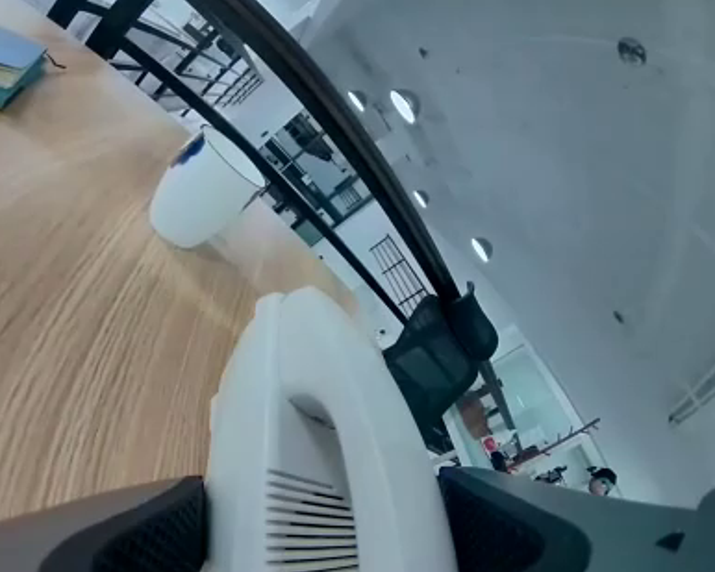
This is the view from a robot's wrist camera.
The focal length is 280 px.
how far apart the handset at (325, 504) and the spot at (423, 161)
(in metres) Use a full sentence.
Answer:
From the handset at (325, 504) to the spot at (423, 161) it is 6.163m.
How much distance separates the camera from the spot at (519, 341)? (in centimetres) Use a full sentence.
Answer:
From where the picture was taken, the spot at (519, 341) is about 514.2cm away.
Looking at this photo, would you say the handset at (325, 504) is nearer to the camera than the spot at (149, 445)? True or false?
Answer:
True
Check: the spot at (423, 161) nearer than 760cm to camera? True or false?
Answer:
True
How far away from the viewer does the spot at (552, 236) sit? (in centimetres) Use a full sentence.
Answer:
The spot at (552, 236) has a depth from the camera of 370.5cm.
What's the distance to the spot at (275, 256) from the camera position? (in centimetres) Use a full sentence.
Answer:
Relative to the camera, the spot at (275, 256) sits at a depth of 42.3cm.
